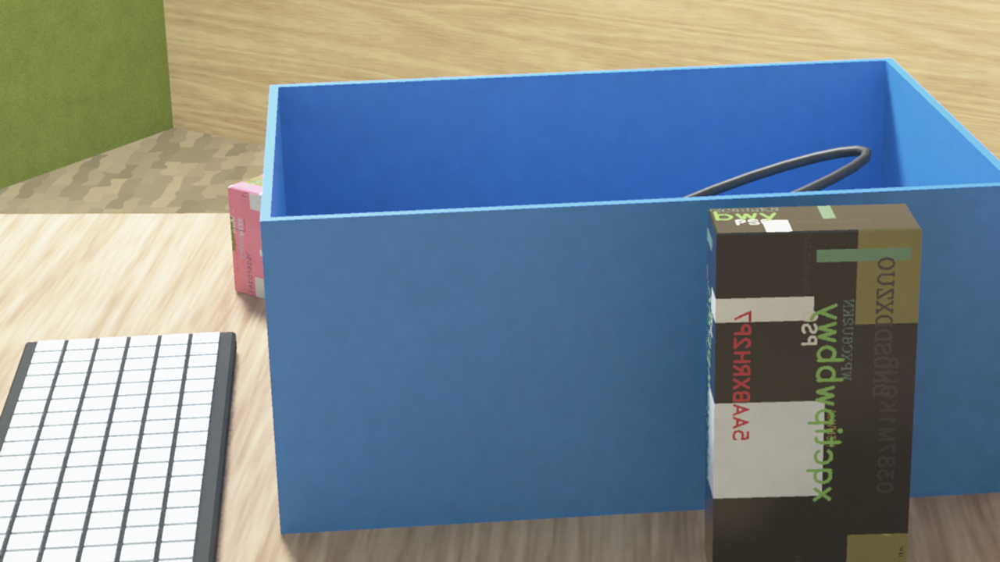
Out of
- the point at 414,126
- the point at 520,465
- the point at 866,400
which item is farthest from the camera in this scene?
the point at 414,126

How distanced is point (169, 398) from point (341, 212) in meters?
0.17

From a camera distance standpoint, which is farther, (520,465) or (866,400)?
(520,465)

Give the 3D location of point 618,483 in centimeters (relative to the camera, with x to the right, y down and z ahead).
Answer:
(6.1, 10.5, 110.2)

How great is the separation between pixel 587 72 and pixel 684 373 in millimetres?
274

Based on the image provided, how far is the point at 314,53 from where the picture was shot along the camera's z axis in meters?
4.72

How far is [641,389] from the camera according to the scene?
42.72 inches

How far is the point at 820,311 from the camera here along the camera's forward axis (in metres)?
0.96

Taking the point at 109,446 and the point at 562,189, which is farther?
the point at 562,189

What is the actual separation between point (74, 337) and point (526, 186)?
12.12 inches

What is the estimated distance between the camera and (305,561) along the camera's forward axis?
1067 millimetres

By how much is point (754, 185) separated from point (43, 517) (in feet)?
1.61

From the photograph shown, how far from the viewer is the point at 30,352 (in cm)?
130.4

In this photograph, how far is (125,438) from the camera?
117.3cm

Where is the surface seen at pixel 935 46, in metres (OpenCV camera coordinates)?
(0.792, -0.427, 3.874)

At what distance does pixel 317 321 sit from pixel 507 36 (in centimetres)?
339.2

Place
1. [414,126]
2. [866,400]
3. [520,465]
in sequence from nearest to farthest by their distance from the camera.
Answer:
[866,400]
[520,465]
[414,126]

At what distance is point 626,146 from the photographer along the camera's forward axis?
1.31m

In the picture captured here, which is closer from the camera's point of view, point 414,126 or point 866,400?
point 866,400

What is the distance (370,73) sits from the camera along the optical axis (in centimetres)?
464.5

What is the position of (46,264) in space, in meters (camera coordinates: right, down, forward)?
(-0.319, -0.011, 1.497)

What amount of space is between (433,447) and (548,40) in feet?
10.89

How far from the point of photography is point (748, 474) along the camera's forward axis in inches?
39.07
